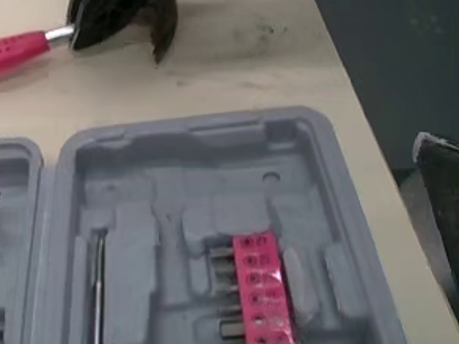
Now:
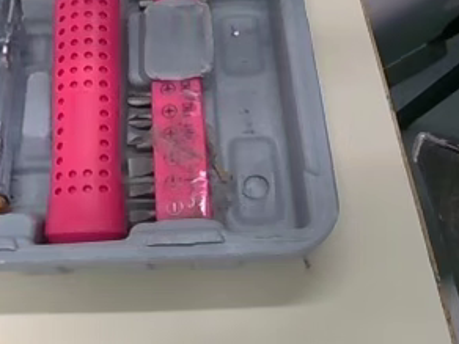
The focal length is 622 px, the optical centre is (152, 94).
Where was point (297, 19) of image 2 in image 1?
out of view
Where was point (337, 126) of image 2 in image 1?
out of view
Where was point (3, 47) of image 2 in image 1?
out of view
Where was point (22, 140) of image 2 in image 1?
out of view
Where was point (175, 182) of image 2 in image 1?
out of view
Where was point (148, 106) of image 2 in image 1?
out of view
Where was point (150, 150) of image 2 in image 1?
out of view
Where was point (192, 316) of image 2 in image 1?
out of view
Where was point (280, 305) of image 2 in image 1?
out of view
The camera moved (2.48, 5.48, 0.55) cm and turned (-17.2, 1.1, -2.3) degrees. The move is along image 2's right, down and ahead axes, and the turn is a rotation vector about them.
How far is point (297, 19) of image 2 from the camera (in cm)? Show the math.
In image 1: out of view, so can't triangulate
Depth by eye ≈ 20.7 cm
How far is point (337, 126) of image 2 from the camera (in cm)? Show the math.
In image 1: out of view, so can't triangulate
Depth by eye ≈ 20.2 cm
